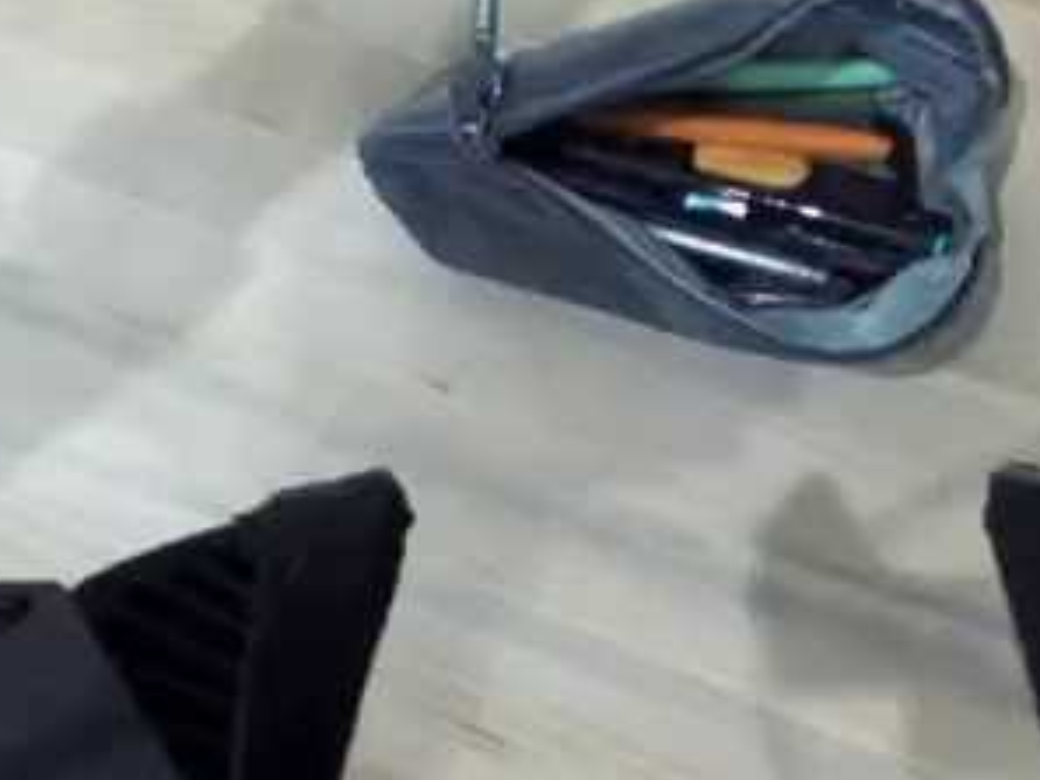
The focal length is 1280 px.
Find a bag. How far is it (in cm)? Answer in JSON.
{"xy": [481, 152], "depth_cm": 41.6}
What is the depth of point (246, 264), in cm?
53.1
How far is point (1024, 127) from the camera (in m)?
0.47
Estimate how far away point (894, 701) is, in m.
0.48
